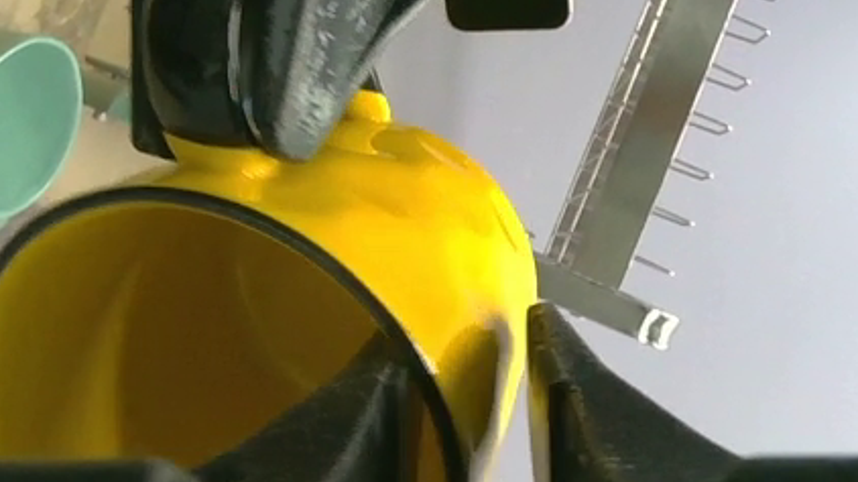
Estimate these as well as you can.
[request] If only the left half of the picture were blacked out, would the yellow cup @ x=175, y=304 be mostly blacked out too?
[reply] yes
[request] If sunlight bounced off a mirror at the teal cup @ x=5, y=90 and landed on the yellow cup @ x=175, y=304, which way in the frame would the reflected light travel, left or right?
[reply] right
[request] Assuming they are the same real size, which would fill less of this camera's frame, the yellow cup @ x=175, y=304 or the teal cup @ x=5, y=90?
[reply] the teal cup
[request] Measuring the gap starting at the teal cup @ x=5, y=90 and ending at the gripper, which direction would the ruler point, from the camera's view, right or left?
[reply] right
[request] Suppose the gripper picks items starting from the bottom of the frame and working up. Which of the yellow cup @ x=175, y=304 or the teal cup @ x=5, y=90 does it pick first?
[reply] the yellow cup
